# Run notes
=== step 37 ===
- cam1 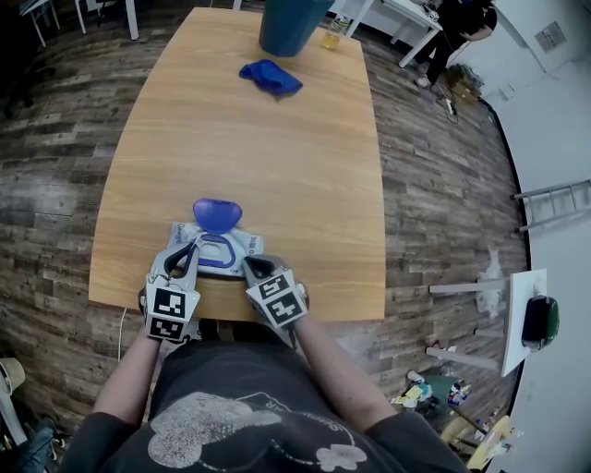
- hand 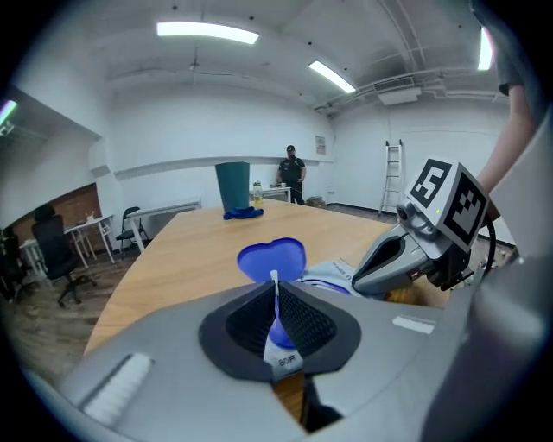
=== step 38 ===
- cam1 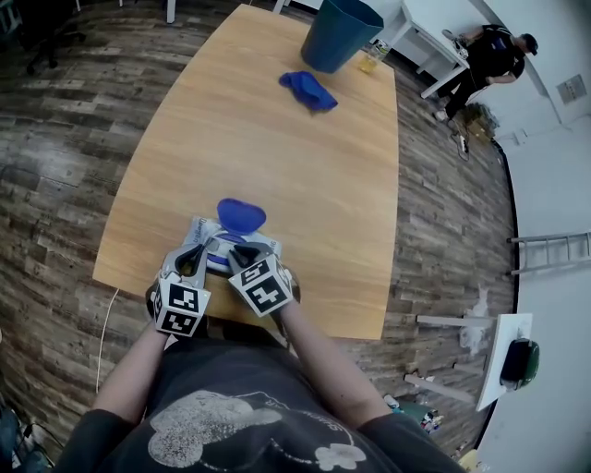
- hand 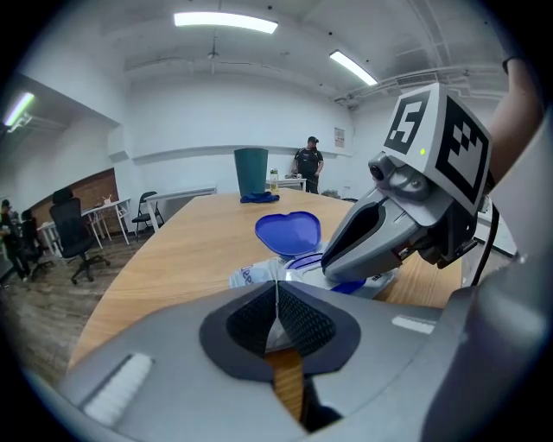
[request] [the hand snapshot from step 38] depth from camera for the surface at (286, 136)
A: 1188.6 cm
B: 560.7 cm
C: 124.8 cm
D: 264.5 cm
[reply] D: 264.5 cm
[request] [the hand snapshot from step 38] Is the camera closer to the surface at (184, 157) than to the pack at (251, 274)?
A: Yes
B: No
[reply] B: No
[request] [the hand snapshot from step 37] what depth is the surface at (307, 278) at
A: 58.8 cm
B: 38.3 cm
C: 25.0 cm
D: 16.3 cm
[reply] D: 16.3 cm
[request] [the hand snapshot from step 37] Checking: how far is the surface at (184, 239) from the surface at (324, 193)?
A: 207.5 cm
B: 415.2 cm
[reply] B: 415.2 cm
